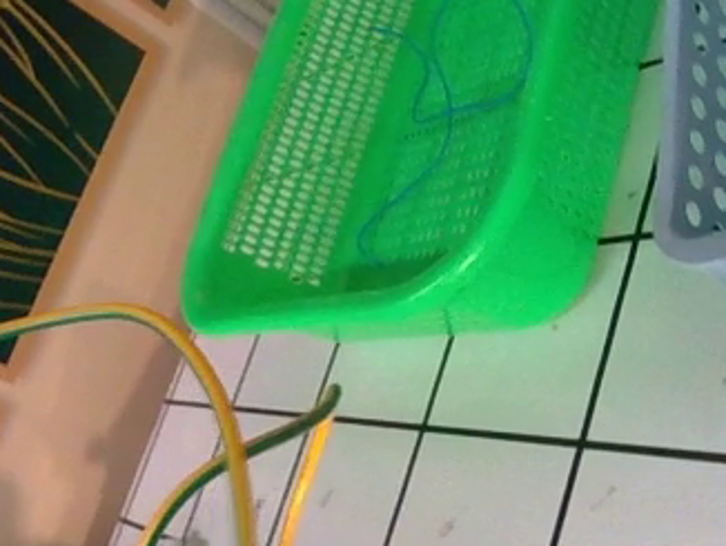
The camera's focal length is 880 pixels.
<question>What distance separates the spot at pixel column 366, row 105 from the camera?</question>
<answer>Roughly 61 cm from the viewpoint.</answer>
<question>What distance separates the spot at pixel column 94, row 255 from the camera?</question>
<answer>Roughly 75 cm from the viewpoint.</answer>
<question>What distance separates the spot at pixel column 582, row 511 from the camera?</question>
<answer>Roughly 37 cm from the viewpoint.</answer>
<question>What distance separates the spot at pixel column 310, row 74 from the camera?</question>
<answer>Roughly 59 cm from the viewpoint.</answer>
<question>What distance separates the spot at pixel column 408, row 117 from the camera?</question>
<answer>Roughly 60 cm from the viewpoint.</answer>
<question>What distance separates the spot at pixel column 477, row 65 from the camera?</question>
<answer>Roughly 57 cm from the viewpoint.</answer>
